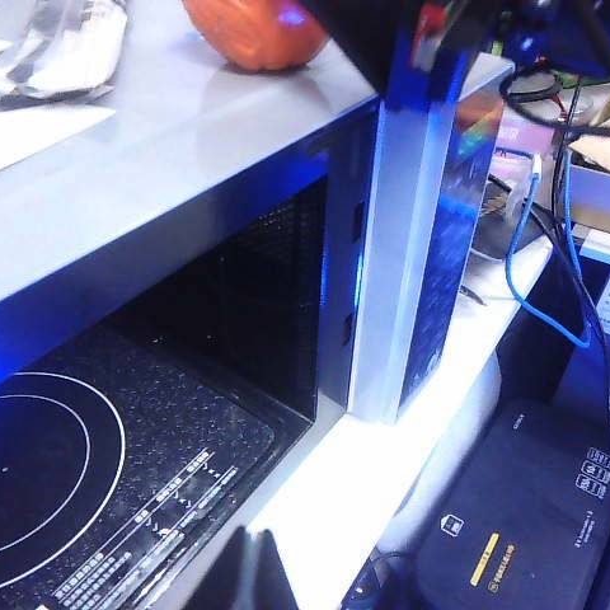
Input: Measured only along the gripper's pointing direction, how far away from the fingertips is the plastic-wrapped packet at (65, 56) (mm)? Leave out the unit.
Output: 209
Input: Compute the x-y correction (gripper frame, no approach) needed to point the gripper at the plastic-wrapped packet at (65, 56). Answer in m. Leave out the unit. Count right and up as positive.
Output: -0.099, 0.052
